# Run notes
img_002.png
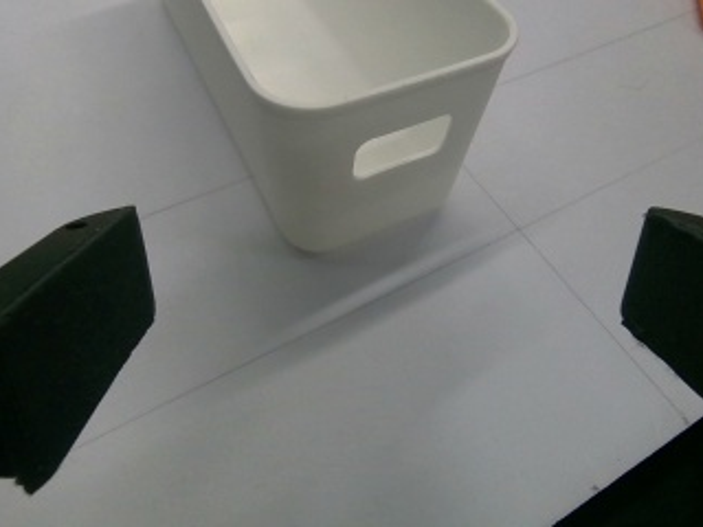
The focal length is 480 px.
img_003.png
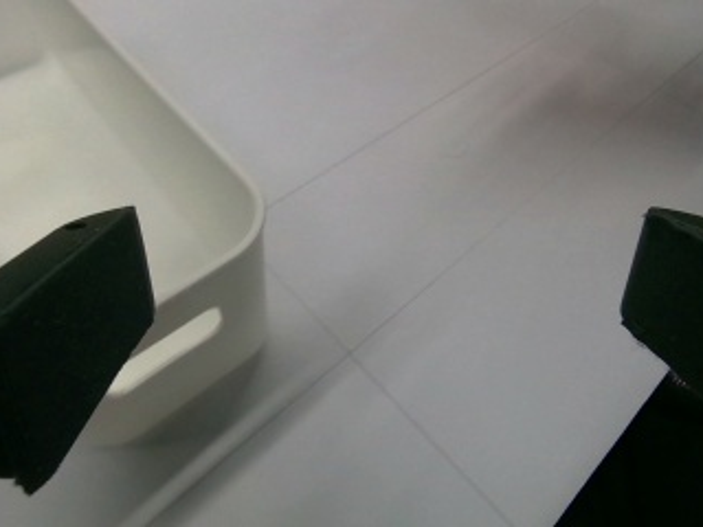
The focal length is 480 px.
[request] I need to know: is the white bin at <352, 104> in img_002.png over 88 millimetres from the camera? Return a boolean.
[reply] True
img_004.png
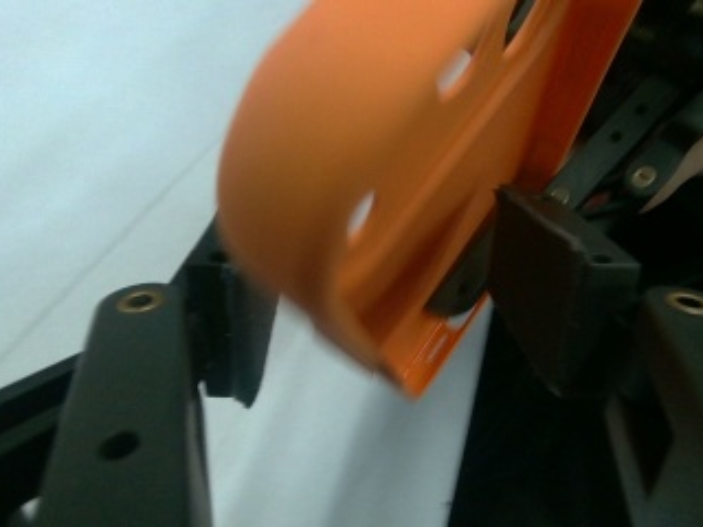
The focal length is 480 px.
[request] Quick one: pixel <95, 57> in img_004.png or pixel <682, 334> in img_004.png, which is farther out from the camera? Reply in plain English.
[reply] Pixel <95, 57> in img_004.png is further away.
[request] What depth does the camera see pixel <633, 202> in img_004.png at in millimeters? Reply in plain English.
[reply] 126 millimetres, roughly.
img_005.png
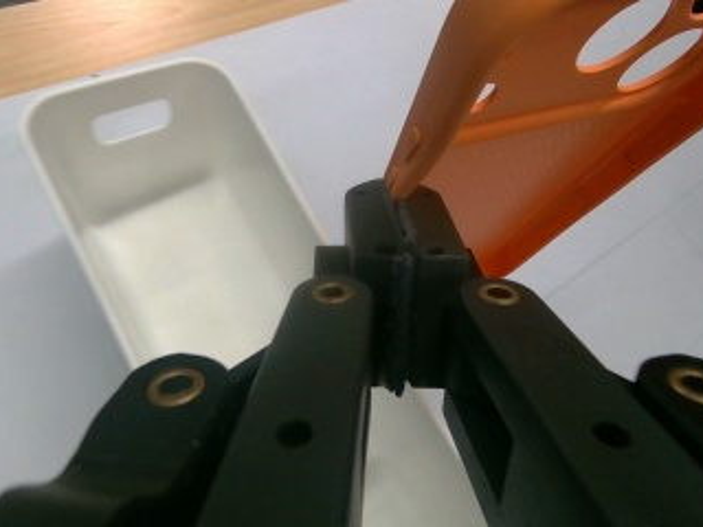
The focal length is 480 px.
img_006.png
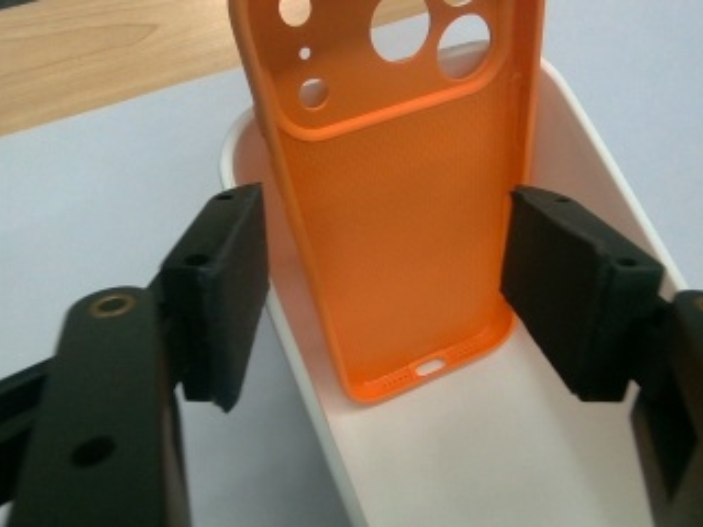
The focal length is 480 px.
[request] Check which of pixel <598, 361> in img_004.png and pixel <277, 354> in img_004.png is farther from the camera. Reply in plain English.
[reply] I think pixel <277, 354> in img_004.png.
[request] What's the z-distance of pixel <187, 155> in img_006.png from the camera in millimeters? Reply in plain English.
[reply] 218 millimetres.
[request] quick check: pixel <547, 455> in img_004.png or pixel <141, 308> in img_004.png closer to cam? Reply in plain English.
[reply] Pixel <141, 308> in img_004.png, by the look of it.
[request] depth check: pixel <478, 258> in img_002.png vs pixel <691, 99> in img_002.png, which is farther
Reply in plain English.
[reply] Pixel <691, 99> in img_002.png is farther.
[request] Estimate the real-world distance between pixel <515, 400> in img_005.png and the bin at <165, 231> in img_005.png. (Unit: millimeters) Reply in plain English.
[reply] Looks like 271 millimetres.
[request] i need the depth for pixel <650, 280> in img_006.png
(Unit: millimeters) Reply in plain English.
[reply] I'd estimate 77 millimetres.
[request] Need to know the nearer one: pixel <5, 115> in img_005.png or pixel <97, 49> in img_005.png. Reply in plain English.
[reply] Pixel <5, 115> in img_005.png, it seems.
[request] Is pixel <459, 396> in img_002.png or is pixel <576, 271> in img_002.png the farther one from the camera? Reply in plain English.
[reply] Pixel <576, 271> in img_002.png, by depth.
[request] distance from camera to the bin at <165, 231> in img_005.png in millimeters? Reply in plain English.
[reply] The depth is 294 millimetres.
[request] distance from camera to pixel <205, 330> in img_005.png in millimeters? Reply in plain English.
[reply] The camera is 278 millimetres from pixel <205, 330> in img_005.png.
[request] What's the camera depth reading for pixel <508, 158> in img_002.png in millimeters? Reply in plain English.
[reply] Around 260 millimetres.
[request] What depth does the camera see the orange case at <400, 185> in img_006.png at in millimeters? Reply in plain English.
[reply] The depth is 139 millimetres.
